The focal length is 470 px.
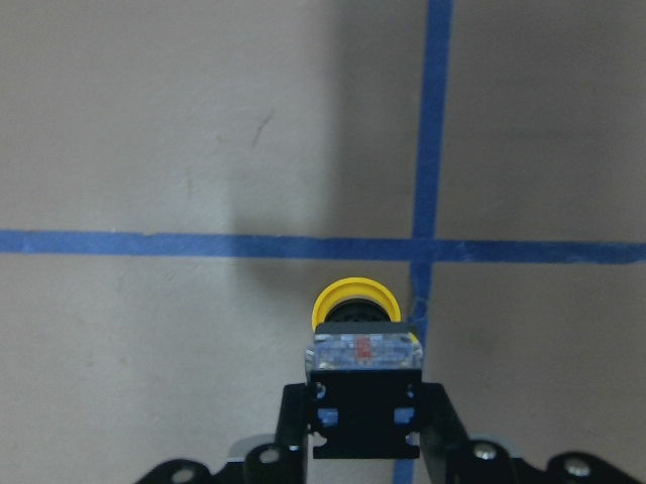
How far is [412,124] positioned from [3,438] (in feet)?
0.77

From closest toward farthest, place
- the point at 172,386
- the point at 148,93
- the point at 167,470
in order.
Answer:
the point at 167,470 < the point at 148,93 < the point at 172,386

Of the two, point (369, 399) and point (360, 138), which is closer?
point (369, 399)

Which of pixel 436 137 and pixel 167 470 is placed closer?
pixel 167 470

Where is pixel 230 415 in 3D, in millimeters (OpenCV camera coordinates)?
(-45, 81, 219)

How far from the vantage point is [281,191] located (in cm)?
19.7

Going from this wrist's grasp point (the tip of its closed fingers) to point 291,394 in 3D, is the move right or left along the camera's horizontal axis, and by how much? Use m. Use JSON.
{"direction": "left", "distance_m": 0.023}

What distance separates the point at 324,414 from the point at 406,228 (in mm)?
90

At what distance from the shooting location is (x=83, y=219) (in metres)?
0.20

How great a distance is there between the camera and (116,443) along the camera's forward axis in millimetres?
221

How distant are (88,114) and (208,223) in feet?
0.21

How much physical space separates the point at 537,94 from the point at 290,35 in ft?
0.34

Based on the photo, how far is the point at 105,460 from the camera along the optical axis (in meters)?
0.22

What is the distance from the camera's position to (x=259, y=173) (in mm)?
195

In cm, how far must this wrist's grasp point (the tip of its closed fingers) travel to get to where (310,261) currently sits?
6.9

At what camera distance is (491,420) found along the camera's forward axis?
0.739 feet

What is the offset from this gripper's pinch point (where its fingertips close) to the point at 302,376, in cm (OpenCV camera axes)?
(-2.3, 0.4, 5.6)

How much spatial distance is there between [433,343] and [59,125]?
0.18 m

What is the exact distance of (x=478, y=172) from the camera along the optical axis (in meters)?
0.20

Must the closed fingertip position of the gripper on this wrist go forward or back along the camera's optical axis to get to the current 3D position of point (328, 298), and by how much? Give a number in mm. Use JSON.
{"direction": "forward", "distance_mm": 43}

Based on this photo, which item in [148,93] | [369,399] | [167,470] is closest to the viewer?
[167,470]

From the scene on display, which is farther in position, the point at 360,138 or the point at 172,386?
the point at 172,386

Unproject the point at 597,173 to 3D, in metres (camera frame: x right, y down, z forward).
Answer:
(0.116, -0.030, 0.200)

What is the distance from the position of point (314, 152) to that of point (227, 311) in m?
0.08

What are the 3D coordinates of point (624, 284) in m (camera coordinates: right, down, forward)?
(0.135, 0.019, 0.212)

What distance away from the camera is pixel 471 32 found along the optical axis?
0.18 meters

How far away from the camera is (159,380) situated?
0.703ft
